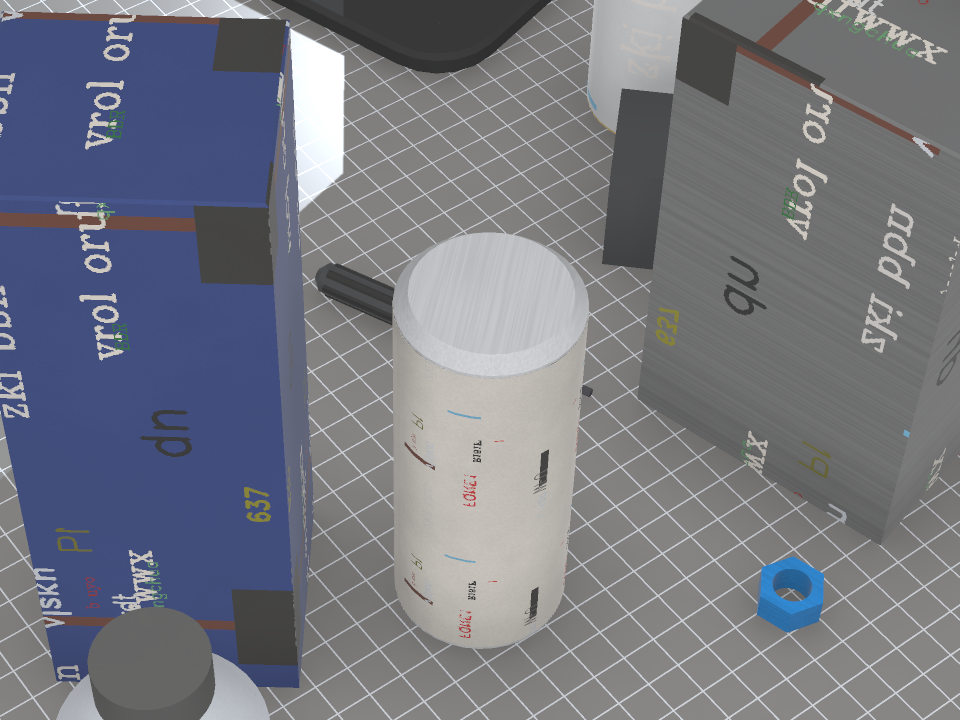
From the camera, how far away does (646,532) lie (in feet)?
2.362

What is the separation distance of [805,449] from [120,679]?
26.0 centimetres

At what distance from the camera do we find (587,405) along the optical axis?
0.755m

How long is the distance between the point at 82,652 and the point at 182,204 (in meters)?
0.192

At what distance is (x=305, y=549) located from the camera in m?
0.686

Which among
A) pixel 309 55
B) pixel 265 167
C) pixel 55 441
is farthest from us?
pixel 309 55

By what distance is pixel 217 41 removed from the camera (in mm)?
563

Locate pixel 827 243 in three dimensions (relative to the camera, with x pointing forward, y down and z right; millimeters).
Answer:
(650, -34, 100)

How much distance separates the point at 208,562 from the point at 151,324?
99mm

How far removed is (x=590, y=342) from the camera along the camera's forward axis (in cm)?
77.4

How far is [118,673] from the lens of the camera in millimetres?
543

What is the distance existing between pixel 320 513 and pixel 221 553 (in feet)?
0.319

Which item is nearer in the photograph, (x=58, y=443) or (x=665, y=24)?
(x=58, y=443)

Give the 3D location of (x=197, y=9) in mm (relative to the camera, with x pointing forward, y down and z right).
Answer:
(886, -138, -111)

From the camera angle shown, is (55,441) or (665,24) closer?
(55,441)

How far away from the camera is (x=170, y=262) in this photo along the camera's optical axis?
54.0 cm

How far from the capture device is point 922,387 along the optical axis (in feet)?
2.169
